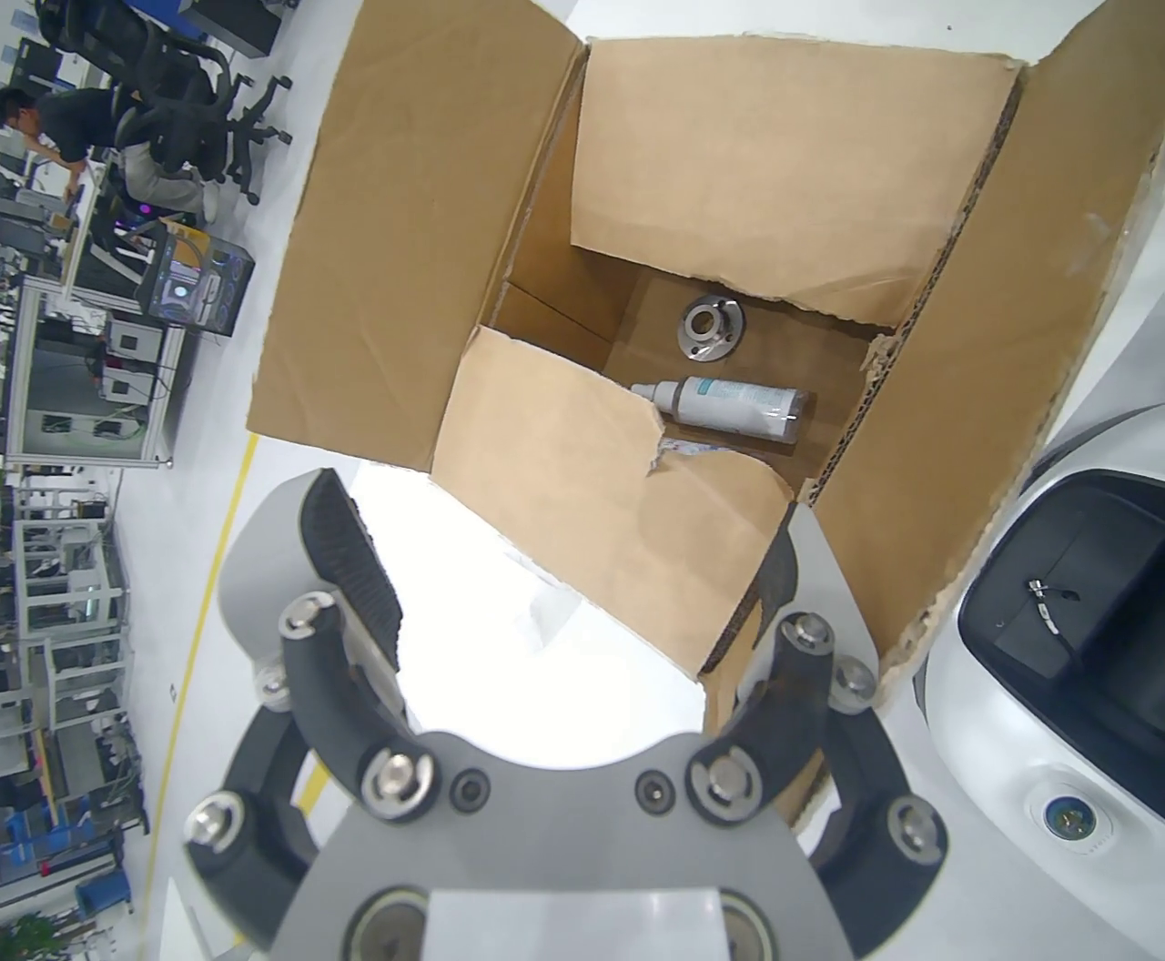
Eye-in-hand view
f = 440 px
the metal flange, width
Report lengths in mm.
=> 51 mm
Say the depth of the metal flange. Report lengths in mm.
=> 341 mm
How much distance separates the camera from the white bottle (mm)?
=> 322 mm
